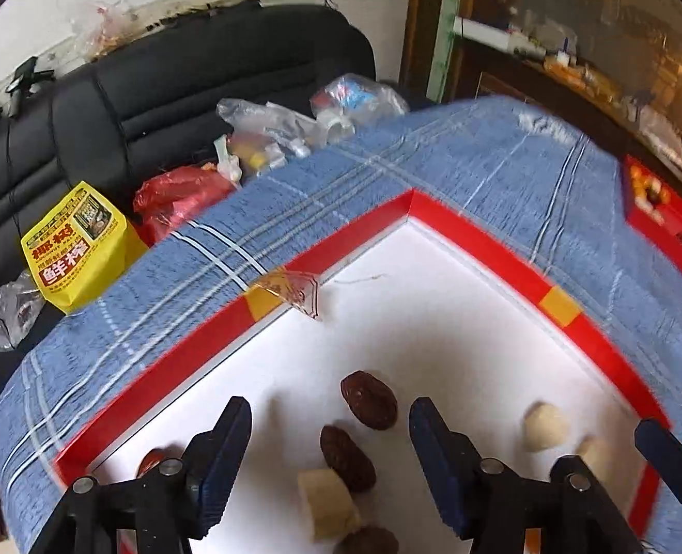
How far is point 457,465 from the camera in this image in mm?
70

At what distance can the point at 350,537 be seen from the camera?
3.37 inches

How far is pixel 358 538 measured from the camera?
0.279ft

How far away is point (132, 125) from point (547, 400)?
98.8cm

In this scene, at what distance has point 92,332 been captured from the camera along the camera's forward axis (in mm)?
140

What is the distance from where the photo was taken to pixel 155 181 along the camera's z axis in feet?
1.819

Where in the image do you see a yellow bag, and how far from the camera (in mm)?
(75, 249), 469 mm

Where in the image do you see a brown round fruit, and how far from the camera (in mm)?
[366,551], 82 mm

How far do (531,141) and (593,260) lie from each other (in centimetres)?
22.0

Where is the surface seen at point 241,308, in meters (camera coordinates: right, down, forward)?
(-0.046, 0.014, 0.140)

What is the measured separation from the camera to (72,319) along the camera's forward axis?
0.482 feet

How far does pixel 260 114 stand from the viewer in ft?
2.201

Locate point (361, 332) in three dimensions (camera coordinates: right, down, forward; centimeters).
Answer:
(1.1, 2.9, 16.2)

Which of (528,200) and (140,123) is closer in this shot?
(528,200)

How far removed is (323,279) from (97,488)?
0.148 metres

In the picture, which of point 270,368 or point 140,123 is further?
point 140,123

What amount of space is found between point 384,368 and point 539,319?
0.112m

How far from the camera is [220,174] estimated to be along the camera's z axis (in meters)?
0.672

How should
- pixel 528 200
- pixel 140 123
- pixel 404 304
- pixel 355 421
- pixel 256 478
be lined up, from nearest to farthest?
pixel 256 478 < pixel 355 421 < pixel 404 304 < pixel 528 200 < pixel 140 123
